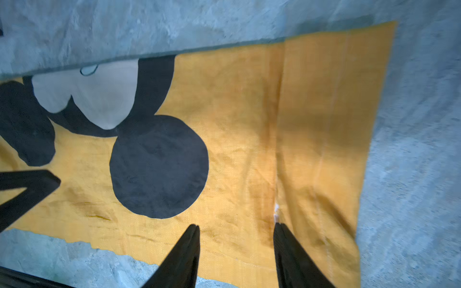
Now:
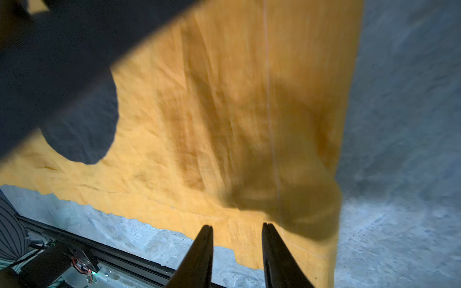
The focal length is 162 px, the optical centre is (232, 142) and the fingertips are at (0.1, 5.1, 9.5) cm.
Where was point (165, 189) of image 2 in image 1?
[233, 243]
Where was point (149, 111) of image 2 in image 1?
[231, 186]
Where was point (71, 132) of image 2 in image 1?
[144, 190]
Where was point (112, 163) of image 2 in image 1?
[184, 219]
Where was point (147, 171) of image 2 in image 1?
[216, 228]
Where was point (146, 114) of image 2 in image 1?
[228, 188]
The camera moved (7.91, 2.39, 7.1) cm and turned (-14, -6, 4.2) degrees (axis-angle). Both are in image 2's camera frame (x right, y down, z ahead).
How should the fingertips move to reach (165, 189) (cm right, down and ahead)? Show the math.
Match in image 1: (233, 243)
Lens distortion: small
Corrected for the turn = (233, 243) rotated by (14, 6, -4.2) degrees = (254, 194)
Shift in x = 254 − 165 = 89 px
Pixels from centre = 254 − 232 = 22 px
Depth = (focal length × move right − pixels from centre × move ahead) ÷ shift = (162 × 7.91 − 22 × 7.1) ÷ 89 = (1281.42 − 156.2) ÷ 89 = 1125.22 ÷ 89 = 12.6 cm
Right of the camera ≈ -5.2 cm
Down from the camera ≈ 3.4 cm
From the fingertips = (right, down, depth) − fingertips = (-5.2, 3.4, 12.6) − (0.1, 5.1, 9.5) = (-5.3, -1.7, 3.1) cm
Between the fingers? no
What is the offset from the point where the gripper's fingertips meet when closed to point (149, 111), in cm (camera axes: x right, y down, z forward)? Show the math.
Match in image 1: (231, 186)
Lens distortion: small
Corrected for the turn = (231, 186) rotated by (14, 6, -4.2) degrees = (250, 145)
Shift in x = 250 − 149 = 101 px
Pixels from centre = 250 − 232 = 18 px
Depth = (focal length × move right − pixels from centre × move ahead) ÷ shift = (162 × 7.91 − 18 × 7.1) ÷ 101 = (1281.42 − 127.8) ÷ 101 = 1153.62 ÷ 101 = 11.4 cm
Right of the camera = (x − centre x) × depth ÷ focal length = (149 − 232) × 11.4 ÷ 162 = -5.8 cm
Down from the camera = (y − centre y) × depth ÷ focal length = (111 − 142) × 11.4 ÷ 162 = -2.2 cm
From the fingertips = (right, down, depth) − fingertips = (-5.8, -2.2, 11.4) − (0.1, 5.1, 9.5) = (-5.9, -7.3, 1.9) cm
Between the fingers? no
